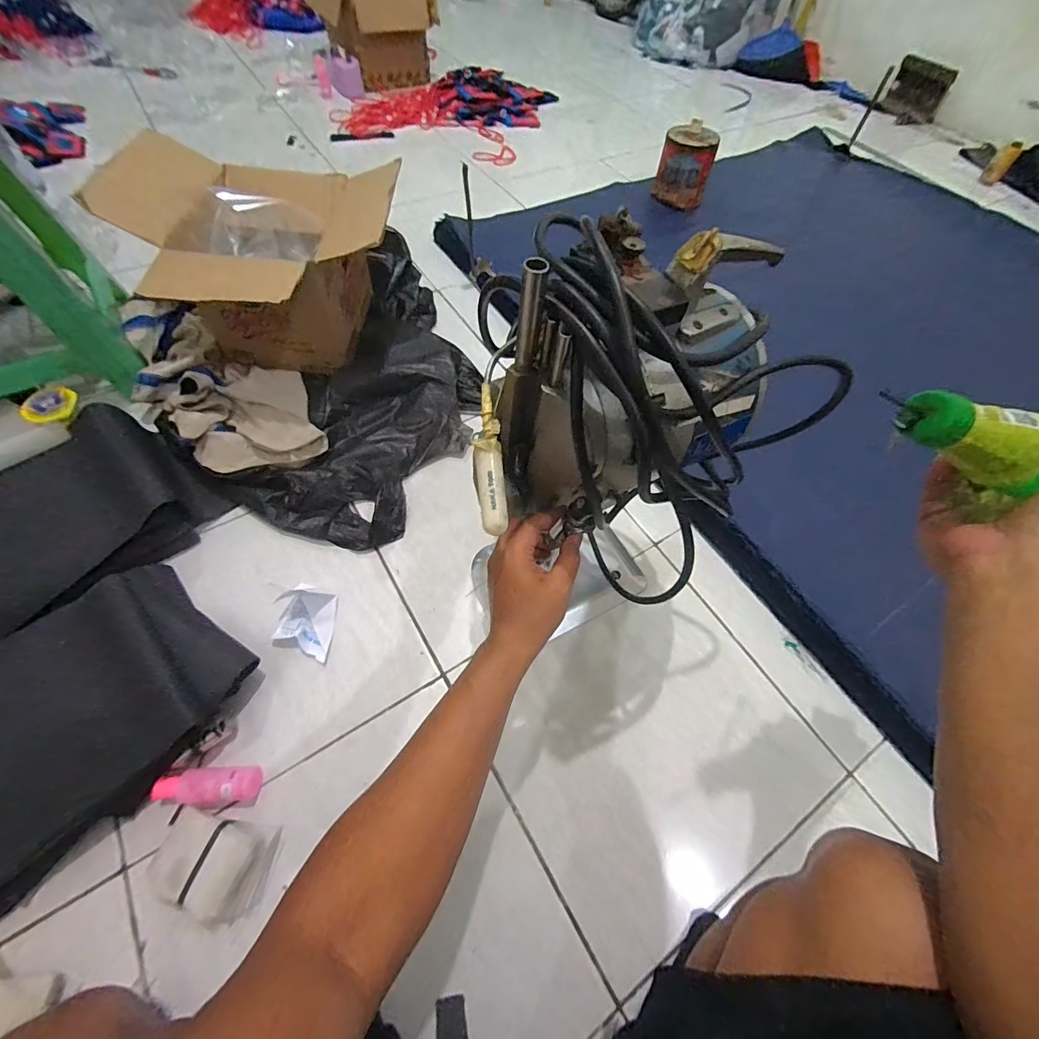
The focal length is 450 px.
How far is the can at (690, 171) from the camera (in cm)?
126.8
